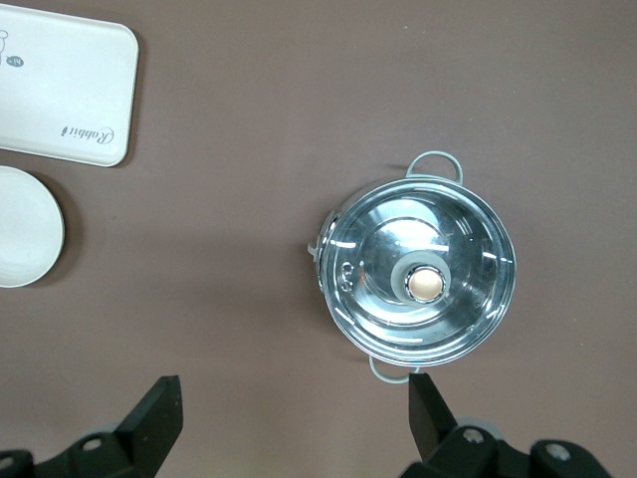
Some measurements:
From where this photo was taken, how far away is the lidded steel pot at (418, 282) (inches)? Digits only.

17.2

Is the spot at (474, 249) more than 34 inches from where the picture was taken? (yes/no)

no

What's the distance to the spot at (536, 165) from the camera position (inches)? Digits only.

23.0

Measure the spot at (96, 158) to the spot at (343, 260), straight line. (Unit: inches) Digits only.

17.2

How far away does the spot at (110, 375) sit from the point where this was shot (inches)? Digits only.

26.0

Pick the farther one: the spot at (343, 260) or the spot at (96, 158).

spot at (96, 158)

